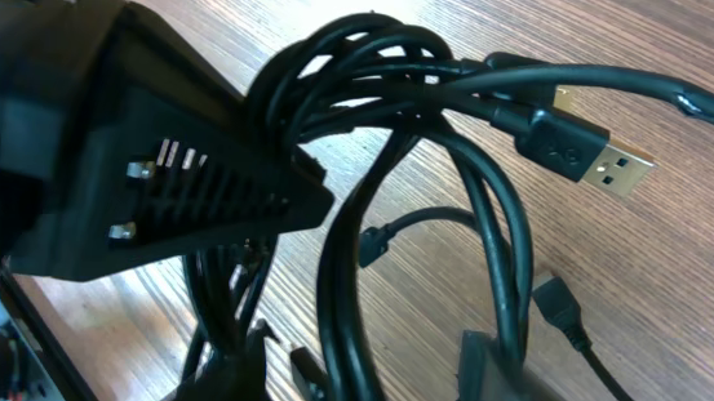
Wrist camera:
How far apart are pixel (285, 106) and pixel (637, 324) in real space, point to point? 24 cm.
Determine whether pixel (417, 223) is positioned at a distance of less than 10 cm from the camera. No.
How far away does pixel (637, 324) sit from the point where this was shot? 24 cm.
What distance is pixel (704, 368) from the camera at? 22 cm.
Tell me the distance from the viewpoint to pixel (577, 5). 26 cm.
